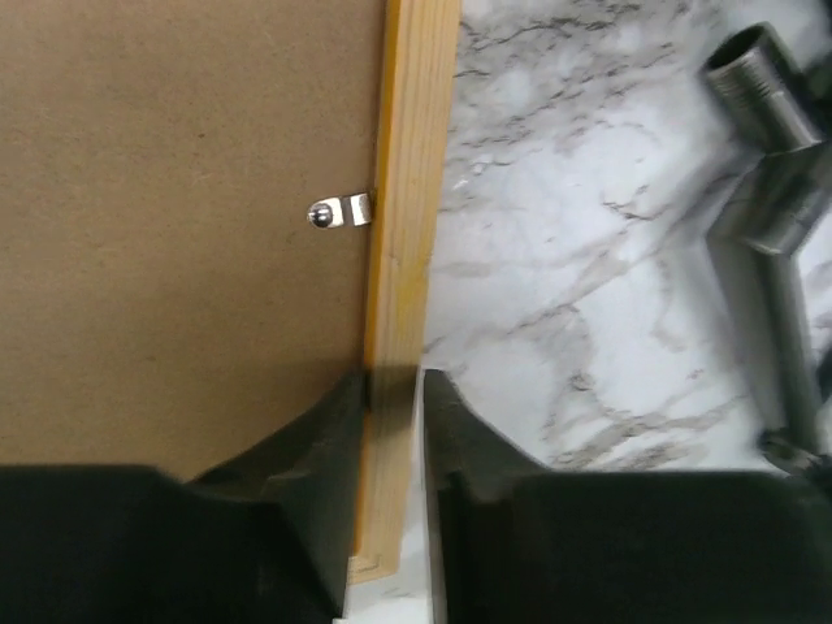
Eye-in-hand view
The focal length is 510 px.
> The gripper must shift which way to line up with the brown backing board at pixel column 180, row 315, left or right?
left
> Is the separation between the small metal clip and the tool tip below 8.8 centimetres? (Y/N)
Y
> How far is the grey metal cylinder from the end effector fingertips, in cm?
14.3 centimetres
